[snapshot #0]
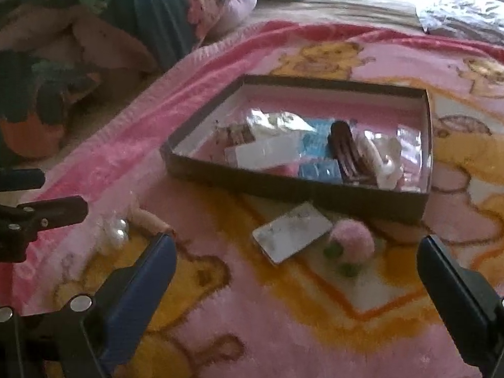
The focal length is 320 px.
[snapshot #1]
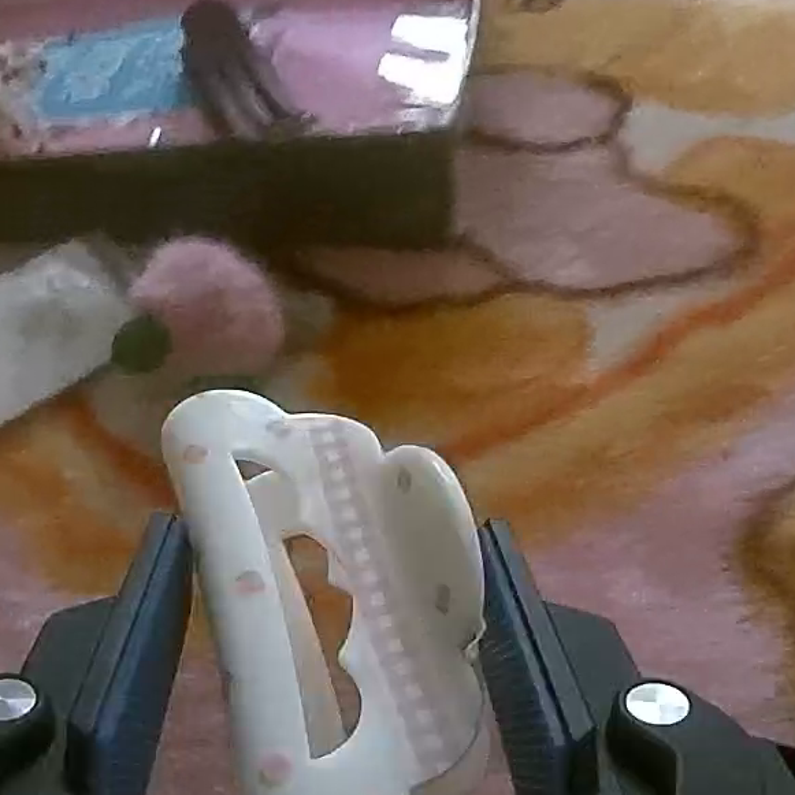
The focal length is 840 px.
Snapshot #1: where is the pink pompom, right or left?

Left.

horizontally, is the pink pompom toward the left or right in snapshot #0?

Right.

